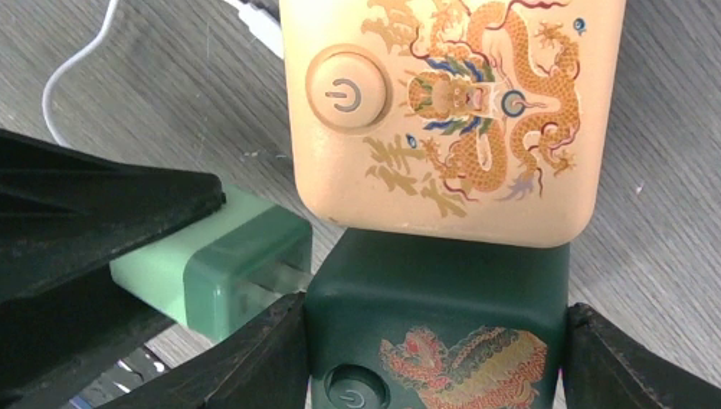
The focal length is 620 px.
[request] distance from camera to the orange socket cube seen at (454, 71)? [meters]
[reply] 0.100 meters
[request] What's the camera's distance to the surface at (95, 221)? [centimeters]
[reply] 16.7 centimeters
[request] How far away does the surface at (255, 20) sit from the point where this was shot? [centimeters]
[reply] 20.5 centimeters
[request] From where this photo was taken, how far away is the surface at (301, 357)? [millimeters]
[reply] 137 millimeters
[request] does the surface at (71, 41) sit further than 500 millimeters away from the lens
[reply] no
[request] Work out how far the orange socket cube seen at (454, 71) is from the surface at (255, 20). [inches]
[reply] 4.7 inches
